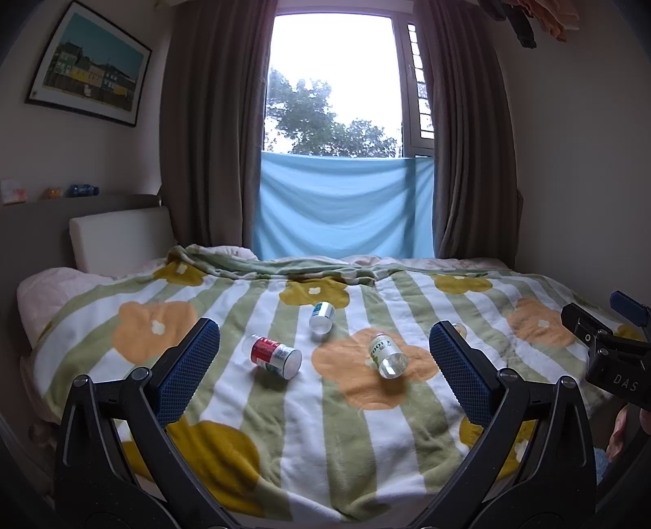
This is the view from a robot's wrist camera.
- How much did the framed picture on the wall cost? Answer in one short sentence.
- I can't tell its price from the photo.
- Distance of the green-labelled cup at x=387, y=355 from camera < 70 cm?
- yep
- Could you tell me how far apart the red-labelled cup at x=275, y=356 and the blue-labelled cup at x=322, y=316 really are? (in cm)
- 20.6 cm
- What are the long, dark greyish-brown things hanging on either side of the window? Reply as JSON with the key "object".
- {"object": "curtains"}
- camera to the red-labelled cup at x=275, y=356 distance pls
(in cm)
- 46.0 cm
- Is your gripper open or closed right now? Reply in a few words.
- It's open.
